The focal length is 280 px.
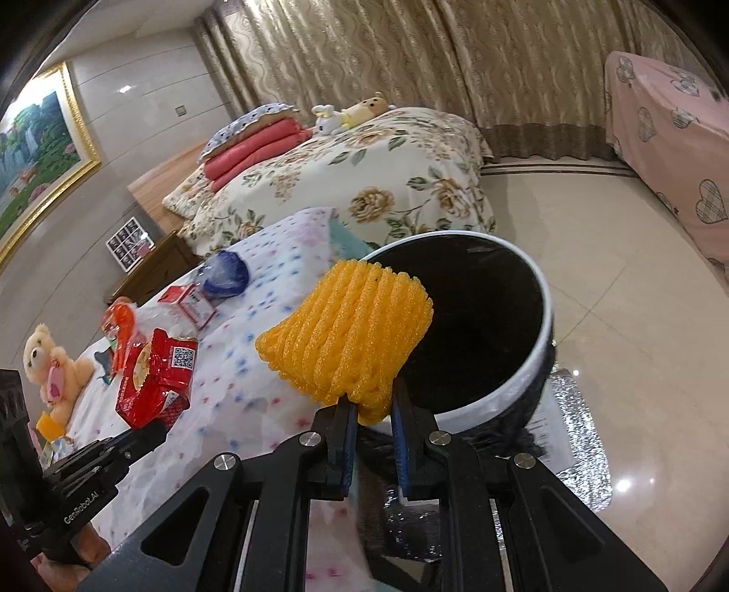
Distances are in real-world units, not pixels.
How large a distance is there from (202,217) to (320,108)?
806 mm

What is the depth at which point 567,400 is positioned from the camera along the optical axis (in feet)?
1.097

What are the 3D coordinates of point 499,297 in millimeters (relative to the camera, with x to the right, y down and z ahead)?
(129, -16, 260)

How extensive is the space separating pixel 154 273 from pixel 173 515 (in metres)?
1.549

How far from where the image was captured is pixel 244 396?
0.187 metres

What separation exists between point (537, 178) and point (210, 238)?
5.870 ft

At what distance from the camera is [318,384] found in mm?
100

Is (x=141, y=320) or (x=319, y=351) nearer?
(x=319, y=351)

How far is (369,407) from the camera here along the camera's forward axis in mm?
100

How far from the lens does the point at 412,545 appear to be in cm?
28.0

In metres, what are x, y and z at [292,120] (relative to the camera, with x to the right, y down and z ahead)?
(-0.404, -0.996, 1.167)

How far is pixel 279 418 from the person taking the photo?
16.6 centimetres

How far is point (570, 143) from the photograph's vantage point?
124.7cm

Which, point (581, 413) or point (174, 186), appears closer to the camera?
point (581, 413)

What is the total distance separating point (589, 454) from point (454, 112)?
1923mm

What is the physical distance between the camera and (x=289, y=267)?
29.6cm

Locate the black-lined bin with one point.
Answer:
(515, 364)

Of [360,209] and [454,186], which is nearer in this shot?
[454,186]

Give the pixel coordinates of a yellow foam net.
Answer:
[346, 337]
